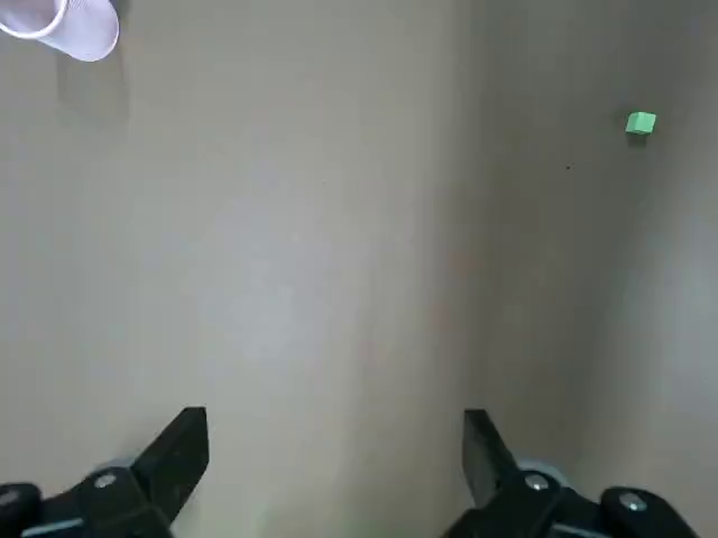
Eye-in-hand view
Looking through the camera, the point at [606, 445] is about 61.1 cm away.
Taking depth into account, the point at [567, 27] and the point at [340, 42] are 27.1 cm apart.
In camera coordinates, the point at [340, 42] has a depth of 53.0 cm.
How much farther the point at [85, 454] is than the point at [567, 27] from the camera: 13.8 cm.
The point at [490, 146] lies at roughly 54.3 cm from the camera.
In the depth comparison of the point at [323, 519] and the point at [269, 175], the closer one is the point at [269, 175].
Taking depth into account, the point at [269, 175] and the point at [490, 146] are 28.3 cm apart.
